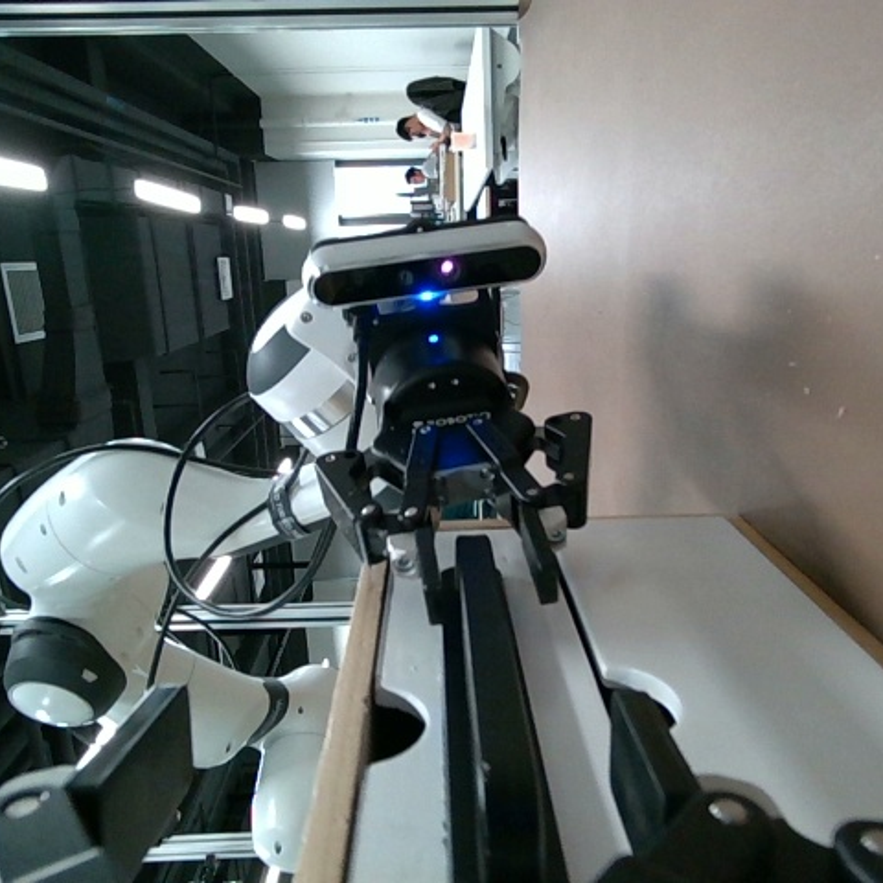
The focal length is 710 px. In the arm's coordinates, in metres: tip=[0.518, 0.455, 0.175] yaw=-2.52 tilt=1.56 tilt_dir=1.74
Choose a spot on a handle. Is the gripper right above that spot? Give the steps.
Handle: pixel (488, 699)
Spot straight below the gripper: right of the image
Error right in the image ≈ 0.000 m
Error up in the image ≈ -0.011 m
Image right, in the arm's axes = (cos(yaw), sin(yaw)) = (cos(-2.52), sin(-2.52)) = (-0.813, -0.582)
Image up, in the arm's axes = (-sin(yaw), cos(yaw)) = (0.582, -0.813)
Move = error right × image right + error up × image up = 0.000 × (-0.813, -0.582) + (-0.011) × (0.582, -0.813) = (-0.006, 0.009) m
Target = tip + move = (0.518, 0.455) + (-0.006, 0.009) = (0.512, 0.464) m
Length of the move = √((-0.006)² + 0.009²) = 0.011 m
Lined up (within 0.02 m)? 0.011 < 0.02, so yes
